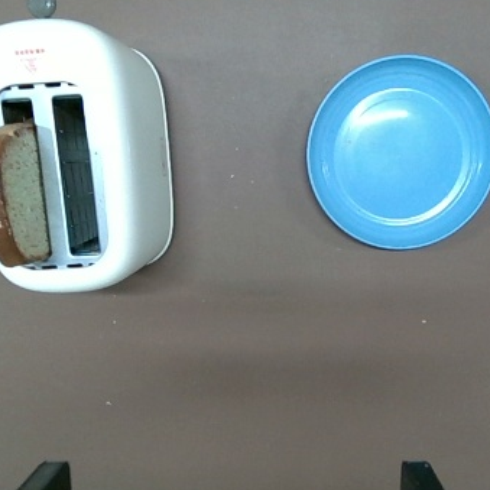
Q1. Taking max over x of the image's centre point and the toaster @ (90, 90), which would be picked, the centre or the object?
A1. the centre

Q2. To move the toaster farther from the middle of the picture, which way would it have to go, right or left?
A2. left

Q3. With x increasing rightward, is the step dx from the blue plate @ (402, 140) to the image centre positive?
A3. no

